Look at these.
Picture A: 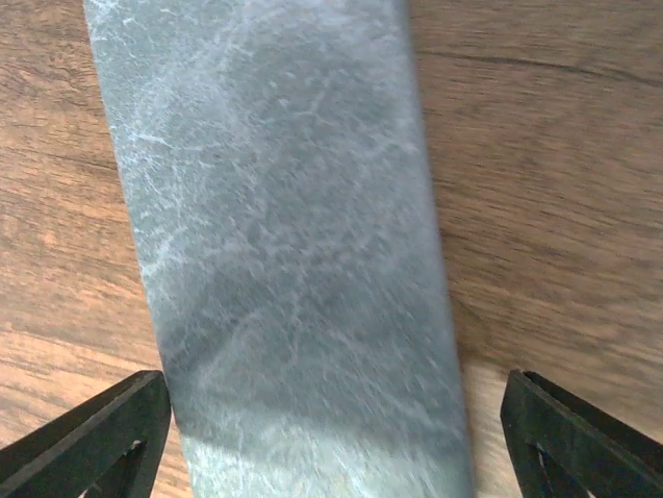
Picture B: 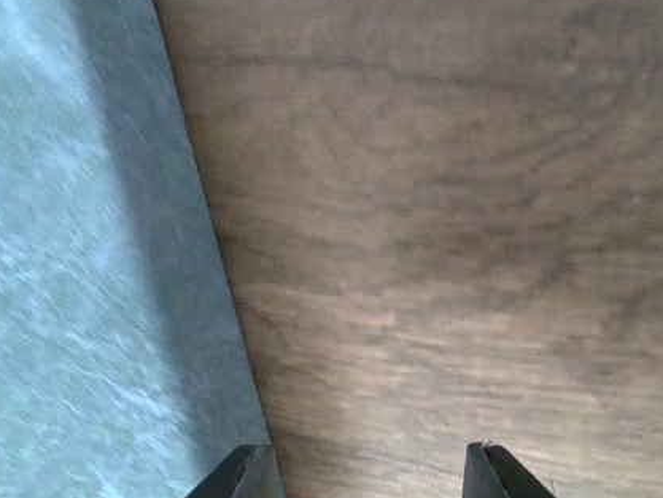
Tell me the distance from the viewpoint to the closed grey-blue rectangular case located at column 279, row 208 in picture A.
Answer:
Approx. 0.078 m.
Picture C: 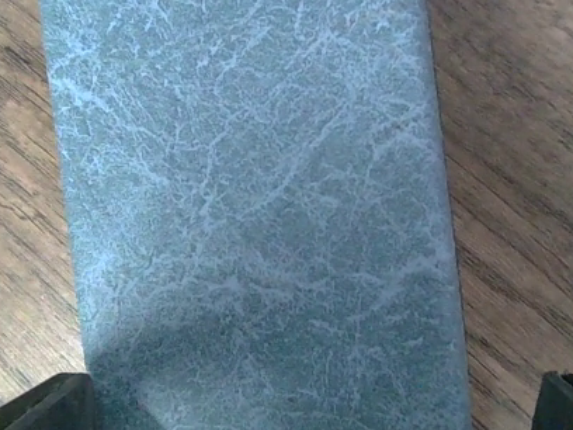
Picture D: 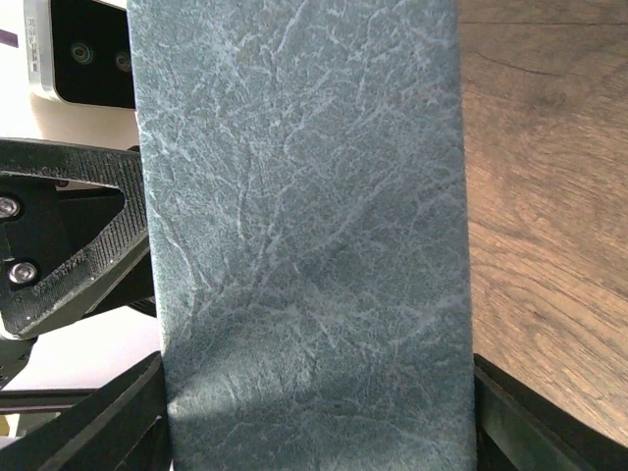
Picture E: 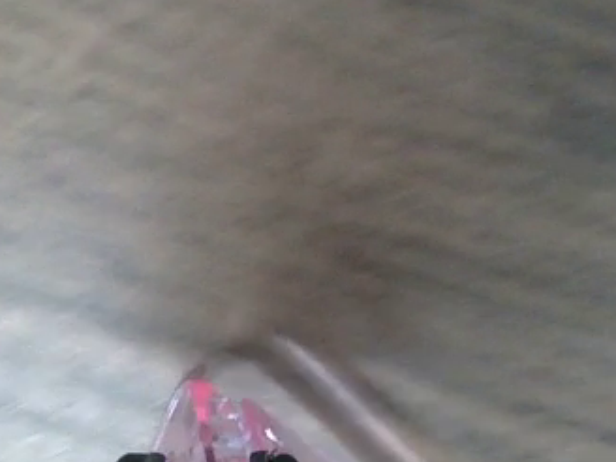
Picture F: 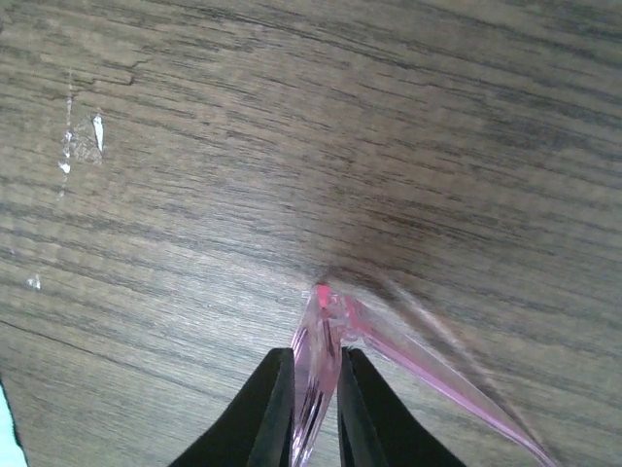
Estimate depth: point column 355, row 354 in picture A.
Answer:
Approx. 0.078 m.
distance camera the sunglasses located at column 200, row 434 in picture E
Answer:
Approx. 0.124 m.
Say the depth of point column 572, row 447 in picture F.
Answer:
Approx. 0.123 m.
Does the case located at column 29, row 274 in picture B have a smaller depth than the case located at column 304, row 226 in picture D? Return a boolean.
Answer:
False
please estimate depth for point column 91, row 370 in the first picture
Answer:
Approx. 0.148 m.
